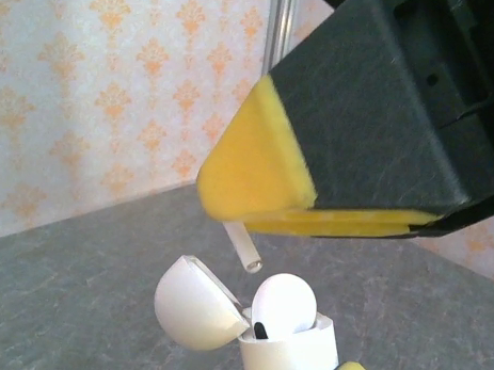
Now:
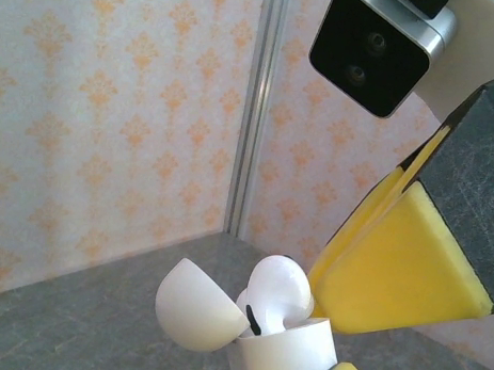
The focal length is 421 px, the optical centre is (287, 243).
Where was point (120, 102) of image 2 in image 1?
[134, 23]
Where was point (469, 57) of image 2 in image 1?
moved
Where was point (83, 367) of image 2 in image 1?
[116, 298]
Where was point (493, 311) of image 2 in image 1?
moved
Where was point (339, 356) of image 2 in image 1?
[376, 288]
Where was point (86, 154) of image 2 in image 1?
[103, 82]
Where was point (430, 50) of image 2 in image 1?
out of view
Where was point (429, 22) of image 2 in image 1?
out of view
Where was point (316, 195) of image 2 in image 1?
hidden
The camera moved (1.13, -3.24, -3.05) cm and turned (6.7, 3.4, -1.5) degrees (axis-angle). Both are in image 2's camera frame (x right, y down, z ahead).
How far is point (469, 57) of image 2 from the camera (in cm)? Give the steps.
Same point in image 1: it moved, so can't triangulate
Estimated depth: about 14.5 cm
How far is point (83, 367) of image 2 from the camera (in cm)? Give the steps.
Same point in image 1: (116, 298)
Lens distortion: small
With the camera's turn undone = (116, 298) rotated by (-6.7, -3.4, 1.5) degrees = (80, 346)
Disparity in y = 346 - 367 = -21 px
Pixels from centre = 346 - 243 = 103 px
Depth = (focal length * move down - pixels from centre * move ahead) / disparity = (421 * (-3.24) - 103 * (-3.05)) / (-21) = (-1364.04 - (-314.15)) / (-21) = -1049.89 / (-21) = 50.0 cm
